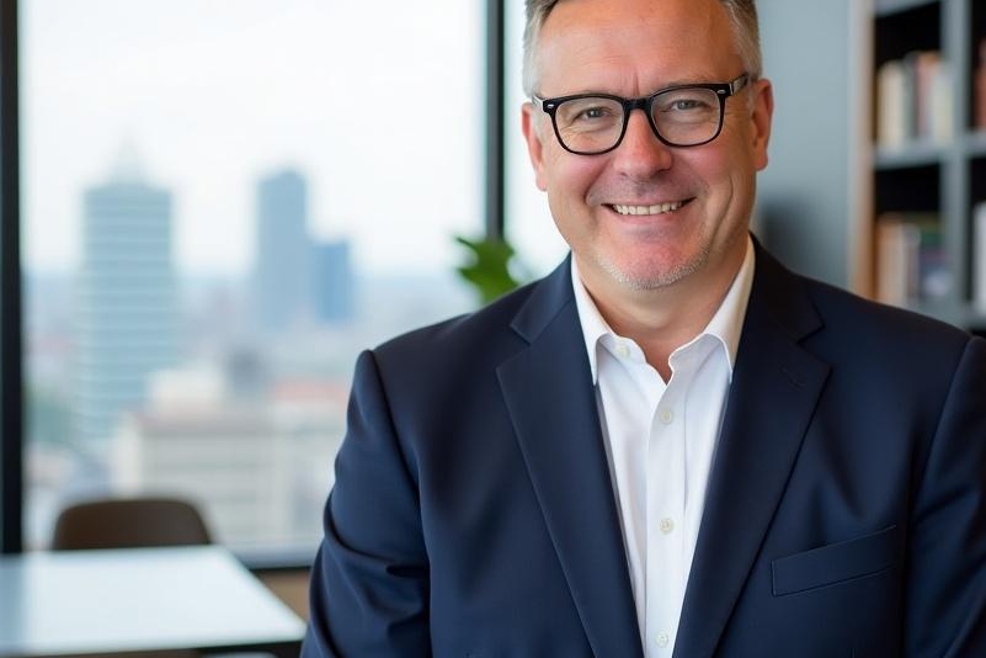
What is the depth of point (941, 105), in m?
4.76
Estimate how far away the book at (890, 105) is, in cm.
500.0
